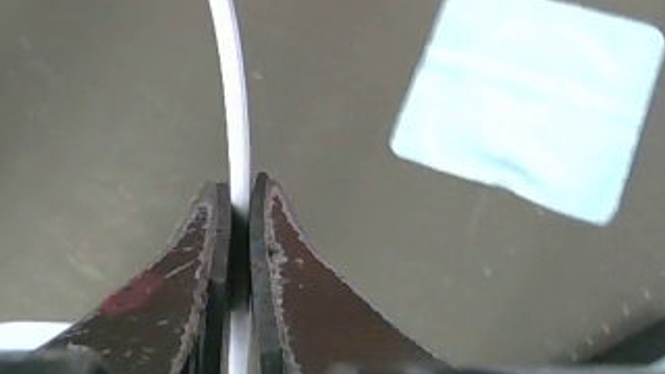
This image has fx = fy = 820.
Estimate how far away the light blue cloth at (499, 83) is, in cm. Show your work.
True size: about 14.0 cm
Endpoints: (422, 58), (639, 130)
Apparent size = sqrt((639 - 422)^2 + (130 - 58)^2) = 229 px
Distance from the camera = focal length * true size / apparent size = 820 * 14.0 / 229 = 50.1 cm
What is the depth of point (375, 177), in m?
0.517
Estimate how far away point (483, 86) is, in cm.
52.5
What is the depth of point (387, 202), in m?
0.509
